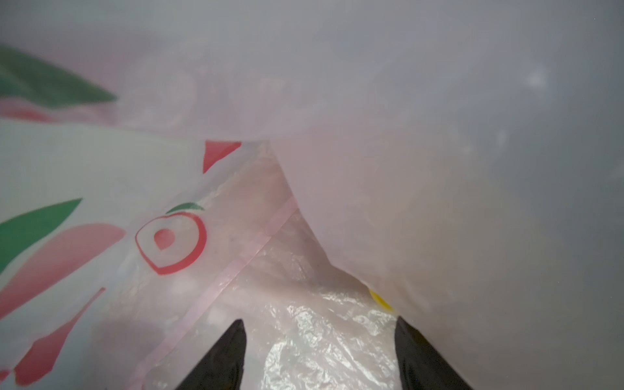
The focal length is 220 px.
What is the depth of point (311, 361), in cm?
14.8
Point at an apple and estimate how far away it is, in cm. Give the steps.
Position in the image: (172, 239)
Edge pixels: (161, 216), (186, 267)
Apparent size = sqrt((186 - 161)^2 + (267 - 216)^2) = 57 px
Actual size ≈ 4.5 cm
Distance from the camera = focal length * actual size / apparent size = 220 * 4.5 / 57 = 17.4 cm
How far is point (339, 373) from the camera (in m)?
0.144
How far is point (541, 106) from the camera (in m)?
0.142
